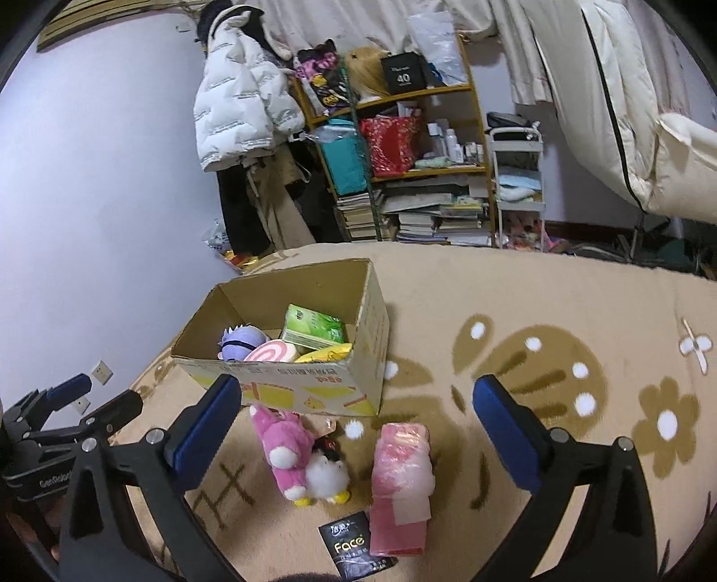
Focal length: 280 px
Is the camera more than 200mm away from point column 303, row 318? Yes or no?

Yes

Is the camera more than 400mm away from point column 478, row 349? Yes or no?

No

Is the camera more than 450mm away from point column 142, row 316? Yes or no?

Yes

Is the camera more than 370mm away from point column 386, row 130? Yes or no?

Yes

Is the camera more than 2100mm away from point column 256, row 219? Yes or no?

No

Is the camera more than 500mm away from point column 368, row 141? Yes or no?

Yes

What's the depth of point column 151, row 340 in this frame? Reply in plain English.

The picture puts point column 151, row 340 at a depth of 1049mm.

